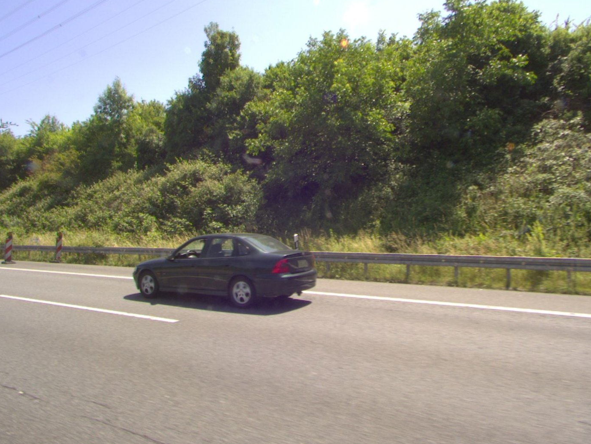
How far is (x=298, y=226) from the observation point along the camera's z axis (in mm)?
19600

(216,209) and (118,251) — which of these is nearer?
(118,251)

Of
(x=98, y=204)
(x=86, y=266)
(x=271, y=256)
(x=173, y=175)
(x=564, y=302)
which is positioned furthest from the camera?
(x=98, y=204)

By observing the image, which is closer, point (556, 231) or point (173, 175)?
point (556, 231)

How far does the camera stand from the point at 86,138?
121 ft

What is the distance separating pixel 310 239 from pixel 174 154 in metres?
19.5

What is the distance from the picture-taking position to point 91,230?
2312 centimetres

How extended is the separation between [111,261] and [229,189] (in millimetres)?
6340

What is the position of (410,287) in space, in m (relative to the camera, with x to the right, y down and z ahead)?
(3.04, 1.67, 11.14)

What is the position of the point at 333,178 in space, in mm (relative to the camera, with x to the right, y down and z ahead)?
(1832, -2028, 20536)

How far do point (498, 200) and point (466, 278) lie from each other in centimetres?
483

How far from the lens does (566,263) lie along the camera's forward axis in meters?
10.4

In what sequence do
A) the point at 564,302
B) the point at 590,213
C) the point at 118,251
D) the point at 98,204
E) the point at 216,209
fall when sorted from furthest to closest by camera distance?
the point at 98,204 → the point at 216,209 → the point at 118,251 → the point at 590,213 → the point at 564,302

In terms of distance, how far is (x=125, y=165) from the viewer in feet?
110

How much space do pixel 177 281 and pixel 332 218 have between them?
10935mm

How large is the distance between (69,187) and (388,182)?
85.3ft

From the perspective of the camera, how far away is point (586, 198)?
44.0ft

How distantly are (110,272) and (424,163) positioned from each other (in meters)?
13.9

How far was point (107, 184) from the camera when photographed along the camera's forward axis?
1195 inches

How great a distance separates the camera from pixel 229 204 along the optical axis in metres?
21.4

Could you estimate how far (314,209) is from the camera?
2002cm

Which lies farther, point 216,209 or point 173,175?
point 173,175

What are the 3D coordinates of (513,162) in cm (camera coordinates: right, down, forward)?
(861, -224, 1670)
